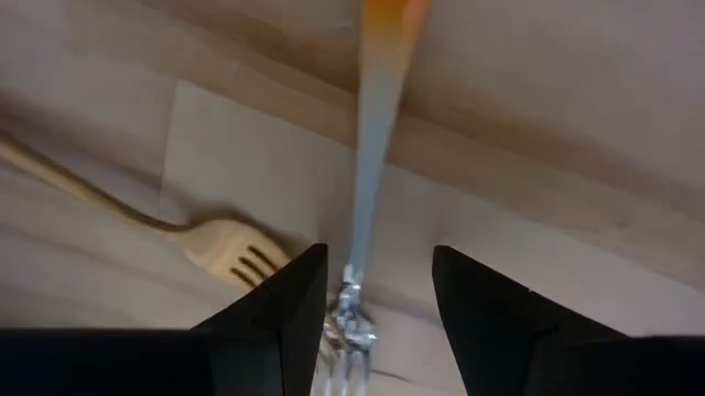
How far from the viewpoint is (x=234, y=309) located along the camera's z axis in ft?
0.213

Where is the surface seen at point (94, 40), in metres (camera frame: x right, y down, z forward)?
(-0.060, -0.037, 0.081)

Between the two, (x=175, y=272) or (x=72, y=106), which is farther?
(x=175, y=272)

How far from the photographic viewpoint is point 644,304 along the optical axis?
121 millimetres

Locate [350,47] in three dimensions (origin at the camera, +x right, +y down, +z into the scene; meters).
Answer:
(-0.001, -0.034, 0.080)

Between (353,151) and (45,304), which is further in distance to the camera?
(45,304)

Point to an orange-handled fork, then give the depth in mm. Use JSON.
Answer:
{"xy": [369, 165], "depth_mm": 95}

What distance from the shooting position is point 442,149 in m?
0.092

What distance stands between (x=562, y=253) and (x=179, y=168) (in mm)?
117

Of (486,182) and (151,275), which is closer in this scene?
(486,182)

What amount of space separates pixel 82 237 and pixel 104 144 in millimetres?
39

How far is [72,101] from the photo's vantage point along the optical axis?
0.090 meters

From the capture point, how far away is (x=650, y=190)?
3.81 inches

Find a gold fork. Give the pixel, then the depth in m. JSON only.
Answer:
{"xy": [238, 255], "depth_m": 0.113}

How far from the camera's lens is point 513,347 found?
0.064 m

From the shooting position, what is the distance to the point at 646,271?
11.3cm

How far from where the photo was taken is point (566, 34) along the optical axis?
77 mm

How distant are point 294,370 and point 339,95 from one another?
2.39 inches
